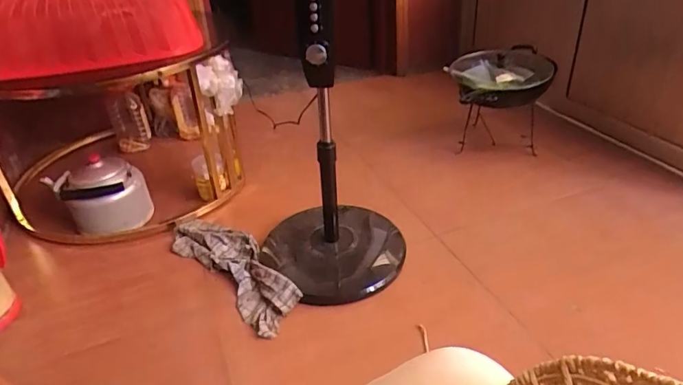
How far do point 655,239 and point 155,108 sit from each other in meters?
1.610

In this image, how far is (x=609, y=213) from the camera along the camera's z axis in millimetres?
1325

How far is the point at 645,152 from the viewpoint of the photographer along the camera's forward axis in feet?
5.087

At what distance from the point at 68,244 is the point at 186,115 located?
704mm

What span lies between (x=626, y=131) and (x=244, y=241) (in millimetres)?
1291

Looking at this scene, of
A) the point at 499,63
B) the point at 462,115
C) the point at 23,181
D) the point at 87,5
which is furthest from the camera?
the point at 462,115

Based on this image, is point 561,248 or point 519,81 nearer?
point 561,248

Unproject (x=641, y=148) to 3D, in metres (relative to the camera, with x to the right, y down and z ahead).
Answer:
(0.982, -0.143, 1.569)

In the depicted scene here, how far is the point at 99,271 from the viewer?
4.065 ft

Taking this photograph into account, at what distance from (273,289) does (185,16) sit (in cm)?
67.1

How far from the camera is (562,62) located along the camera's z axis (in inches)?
68.93

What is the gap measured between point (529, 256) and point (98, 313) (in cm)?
107.7

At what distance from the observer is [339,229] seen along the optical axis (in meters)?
1.241

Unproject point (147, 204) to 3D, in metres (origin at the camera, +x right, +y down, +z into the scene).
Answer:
(-0.532, 0.033, 1.315)

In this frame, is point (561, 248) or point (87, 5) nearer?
point (87, 5)

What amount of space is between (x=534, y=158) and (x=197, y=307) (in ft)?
3.643

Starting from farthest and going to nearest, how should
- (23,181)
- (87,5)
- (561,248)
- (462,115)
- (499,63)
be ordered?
(462,115)
(499,63)
(23,181)
(561,248)
(87,5)

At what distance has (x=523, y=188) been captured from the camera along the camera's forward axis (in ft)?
4.534

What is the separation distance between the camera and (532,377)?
300 mm

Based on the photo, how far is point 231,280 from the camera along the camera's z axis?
115.9 centimetres

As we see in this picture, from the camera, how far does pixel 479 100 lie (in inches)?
60.74

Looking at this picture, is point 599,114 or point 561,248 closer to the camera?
point 561,248

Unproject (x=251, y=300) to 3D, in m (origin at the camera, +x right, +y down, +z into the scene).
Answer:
(-0.207, 0.249, 1.108)
